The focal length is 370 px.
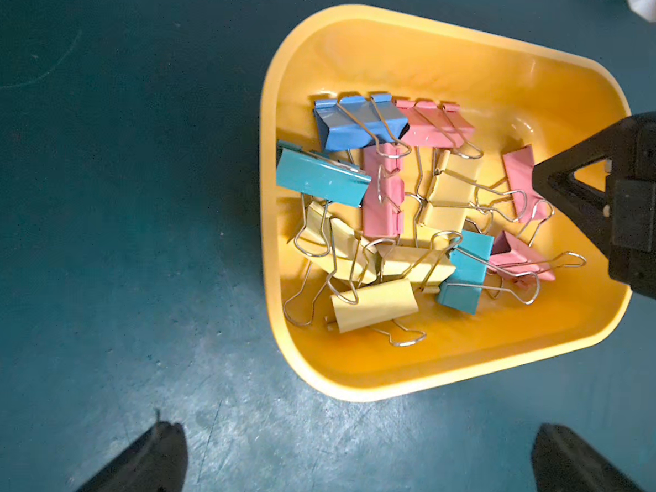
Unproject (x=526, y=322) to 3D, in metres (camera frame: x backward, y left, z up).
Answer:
(-0.227, -0.128, -0.046)

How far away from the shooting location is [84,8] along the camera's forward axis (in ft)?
0.583

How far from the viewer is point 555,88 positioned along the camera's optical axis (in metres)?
0.225

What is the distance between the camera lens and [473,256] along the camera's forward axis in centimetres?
23.6

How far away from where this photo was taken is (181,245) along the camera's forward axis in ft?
0.642

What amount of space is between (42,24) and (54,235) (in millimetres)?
87

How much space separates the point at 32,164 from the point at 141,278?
6.4 cm

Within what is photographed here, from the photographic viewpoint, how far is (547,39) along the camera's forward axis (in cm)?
27.3

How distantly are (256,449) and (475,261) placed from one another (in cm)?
16.8

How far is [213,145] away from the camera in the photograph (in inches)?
7.81

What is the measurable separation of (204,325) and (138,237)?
0.052m

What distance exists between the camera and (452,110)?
0.238 metres

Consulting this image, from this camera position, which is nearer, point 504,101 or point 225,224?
point 225,224

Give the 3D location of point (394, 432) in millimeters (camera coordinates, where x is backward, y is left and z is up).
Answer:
(-243, -45, -114)

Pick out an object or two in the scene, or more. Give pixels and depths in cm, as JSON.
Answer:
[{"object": "yellow-orange storage box", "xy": [410, 374], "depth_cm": 17.1}]

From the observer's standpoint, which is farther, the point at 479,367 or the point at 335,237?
the point at 335,237

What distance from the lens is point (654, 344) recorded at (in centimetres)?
33.6
